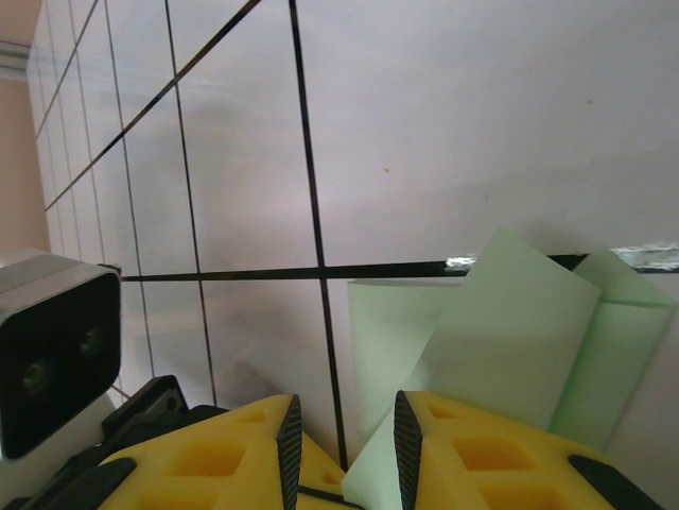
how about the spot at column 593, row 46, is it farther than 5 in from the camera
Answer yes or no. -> No.
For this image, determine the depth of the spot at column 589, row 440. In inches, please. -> 3.2 in.
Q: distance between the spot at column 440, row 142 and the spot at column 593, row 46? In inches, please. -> 1.4 in.
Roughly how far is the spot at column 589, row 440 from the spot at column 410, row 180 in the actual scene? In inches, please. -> 2.7 in.
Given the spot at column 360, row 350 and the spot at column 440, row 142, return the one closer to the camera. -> The spot at column 440, row 142.
